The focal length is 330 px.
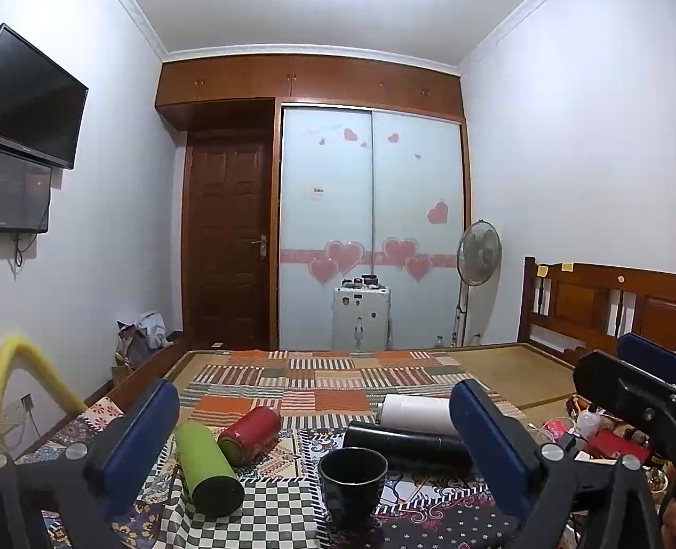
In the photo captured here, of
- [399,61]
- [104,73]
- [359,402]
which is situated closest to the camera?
[359,402]

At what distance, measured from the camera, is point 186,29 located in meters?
1.78

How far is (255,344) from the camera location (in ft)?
9.83

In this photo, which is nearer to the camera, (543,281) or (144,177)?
(543,281)

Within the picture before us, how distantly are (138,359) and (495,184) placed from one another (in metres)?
2.75

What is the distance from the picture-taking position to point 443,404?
47.9 cm

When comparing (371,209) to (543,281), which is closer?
(543,281)

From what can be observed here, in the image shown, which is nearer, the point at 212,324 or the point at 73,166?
the point at 73,166

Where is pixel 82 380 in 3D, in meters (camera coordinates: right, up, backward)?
(-1.367, -0.563, -1.303)

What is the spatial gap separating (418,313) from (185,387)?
1.91 m

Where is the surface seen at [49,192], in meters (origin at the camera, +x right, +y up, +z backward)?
(-1.227, 0.374, -0.972)

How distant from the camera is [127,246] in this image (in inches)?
76.65

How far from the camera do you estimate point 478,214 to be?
2446 millimetres

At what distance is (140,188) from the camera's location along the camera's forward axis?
2093 mm

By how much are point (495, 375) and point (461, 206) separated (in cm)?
165.0

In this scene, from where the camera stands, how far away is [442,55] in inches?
89.09

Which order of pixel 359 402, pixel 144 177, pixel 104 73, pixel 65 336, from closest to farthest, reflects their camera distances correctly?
pixel 359 402 → pixel 65 336 → pixel 104 73 → pixel 144 177

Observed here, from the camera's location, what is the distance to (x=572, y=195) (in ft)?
4.52

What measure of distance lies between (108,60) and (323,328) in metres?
2.45

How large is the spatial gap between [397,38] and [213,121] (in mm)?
1771

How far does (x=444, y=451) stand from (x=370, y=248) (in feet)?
7.05

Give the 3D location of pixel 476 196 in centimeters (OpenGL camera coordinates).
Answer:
(112.6, 63.6, -245.1)

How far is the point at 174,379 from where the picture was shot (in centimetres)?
114.9
